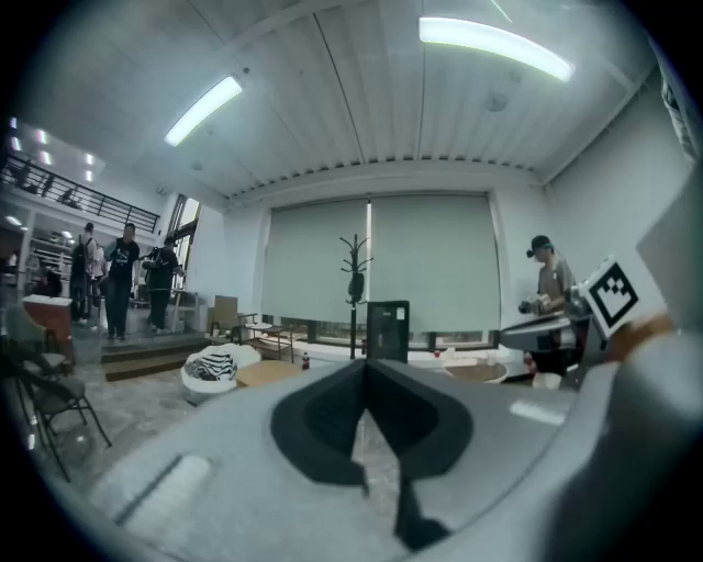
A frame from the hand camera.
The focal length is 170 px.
What's the depth of the coat stand in this frame? In m, please. Just the number.
1.58
